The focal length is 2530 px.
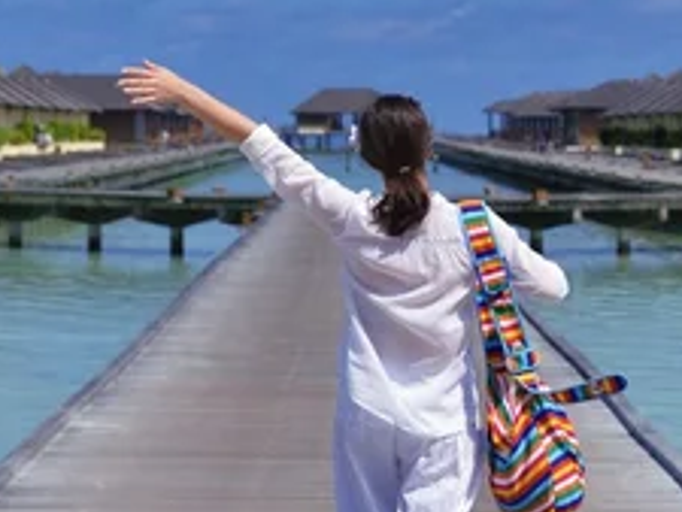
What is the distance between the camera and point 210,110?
22.9 feet

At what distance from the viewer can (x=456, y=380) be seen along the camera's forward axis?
6.97 metres

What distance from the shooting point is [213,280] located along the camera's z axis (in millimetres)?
29213

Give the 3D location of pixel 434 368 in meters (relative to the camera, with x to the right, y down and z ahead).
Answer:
(0.26, 0.31, 6.98)

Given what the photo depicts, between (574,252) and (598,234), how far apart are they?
867cm

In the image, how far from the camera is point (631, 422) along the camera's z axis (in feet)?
50.0

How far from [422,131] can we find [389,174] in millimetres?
145

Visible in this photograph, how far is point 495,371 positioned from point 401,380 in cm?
27

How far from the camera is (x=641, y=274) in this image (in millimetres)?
43793

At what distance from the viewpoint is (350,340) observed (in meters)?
7.06

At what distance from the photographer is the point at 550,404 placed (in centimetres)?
706

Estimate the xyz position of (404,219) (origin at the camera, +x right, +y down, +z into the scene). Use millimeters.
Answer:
(171, -98, 6888)

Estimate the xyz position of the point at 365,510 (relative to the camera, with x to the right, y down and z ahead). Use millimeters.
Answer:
(67, 701, 6996)

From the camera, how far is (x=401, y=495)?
274 inches

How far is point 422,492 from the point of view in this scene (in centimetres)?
690

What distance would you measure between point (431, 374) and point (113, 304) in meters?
28.3

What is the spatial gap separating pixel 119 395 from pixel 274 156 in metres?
10.0

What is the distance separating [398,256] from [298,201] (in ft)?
1.03

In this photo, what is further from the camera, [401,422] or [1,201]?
[1,201]
